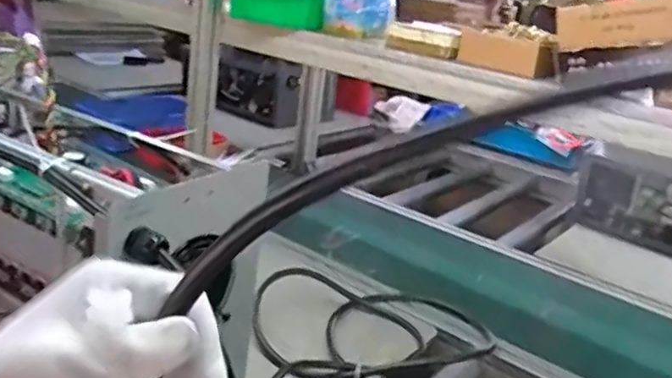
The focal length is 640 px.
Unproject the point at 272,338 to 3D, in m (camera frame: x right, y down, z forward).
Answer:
(-0.087, 0.208, 0.932)

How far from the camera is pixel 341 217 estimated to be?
1.417m

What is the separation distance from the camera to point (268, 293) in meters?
0.976

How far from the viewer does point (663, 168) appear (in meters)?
1.426

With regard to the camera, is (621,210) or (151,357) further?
(621,210)

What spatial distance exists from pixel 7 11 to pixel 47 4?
175mm

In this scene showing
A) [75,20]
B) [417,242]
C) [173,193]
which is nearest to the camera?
[173,193]

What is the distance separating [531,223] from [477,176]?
1.324ft

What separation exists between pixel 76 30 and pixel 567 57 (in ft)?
7.407

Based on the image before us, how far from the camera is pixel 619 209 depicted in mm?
1511

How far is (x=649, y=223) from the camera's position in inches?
58.66

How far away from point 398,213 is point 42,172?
2.890 feet

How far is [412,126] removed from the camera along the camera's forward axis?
7.557 feet

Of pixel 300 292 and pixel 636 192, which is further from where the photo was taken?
pixel 636 192

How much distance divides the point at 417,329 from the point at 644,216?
781mm

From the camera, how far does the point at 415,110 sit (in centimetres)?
231.5

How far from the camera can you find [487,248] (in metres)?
1.323

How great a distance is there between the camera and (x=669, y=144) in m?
0.787

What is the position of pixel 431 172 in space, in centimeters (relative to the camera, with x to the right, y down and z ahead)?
(30.1, -5.3, 199.5)

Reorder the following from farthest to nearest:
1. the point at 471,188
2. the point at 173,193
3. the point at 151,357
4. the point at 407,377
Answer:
the point at 471,188 > the point at 407,377 > the point at 173,193 > the point at 151,357

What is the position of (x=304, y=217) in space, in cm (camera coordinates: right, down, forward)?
(-6.8, 6.1, 144.1)

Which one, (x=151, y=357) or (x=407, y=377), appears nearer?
(x=151, y=357)

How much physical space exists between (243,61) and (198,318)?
1.859 metres
